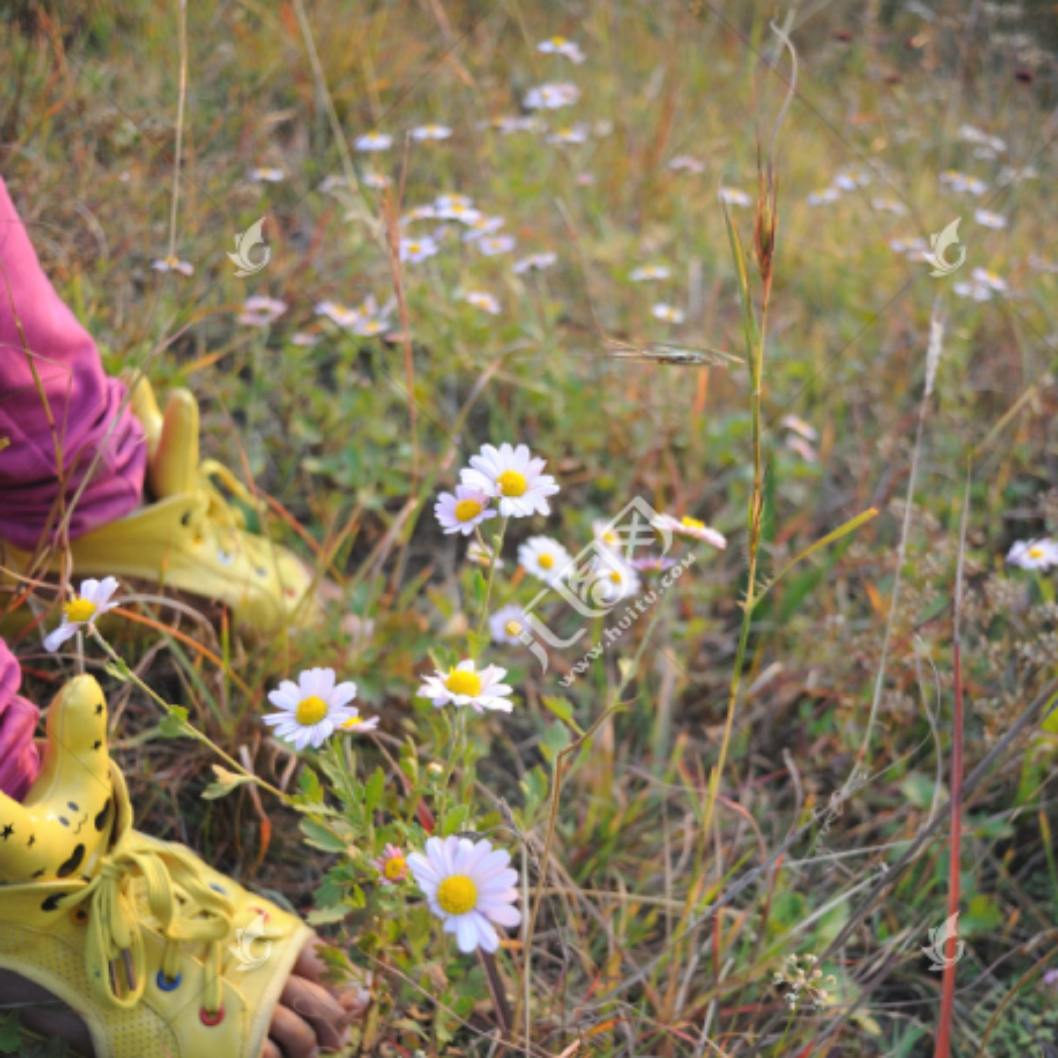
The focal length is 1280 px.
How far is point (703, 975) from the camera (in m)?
0.63
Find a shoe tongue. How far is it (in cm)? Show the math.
Pixel: (56, 800)
Endpoints: (12, 881), (100, 687)
Apparent size = √((100 − 12)² + (881 − 687)²) = 213 px
True size ≈ 8.8 cm
Distance from the camera = focal length × true size / apparent size = 1280 × 8.8 / 213 = 52.9 cm
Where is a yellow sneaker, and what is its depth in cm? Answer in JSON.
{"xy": [95, 934], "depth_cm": 53.7}
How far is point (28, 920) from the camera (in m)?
0.53
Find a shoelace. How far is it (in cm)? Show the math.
Pixel: (158, 911)
Endpoints: (98, 869), (222, 989)
Apparent size = √((222 − 98)² + (989 − 869)²) = 173 px
True size ≈ 7.5 cm
Distance from the camera = focal length × true size / apparent size = 1280 × 7.5 / 173 = 55.5 cm
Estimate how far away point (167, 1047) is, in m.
0.55
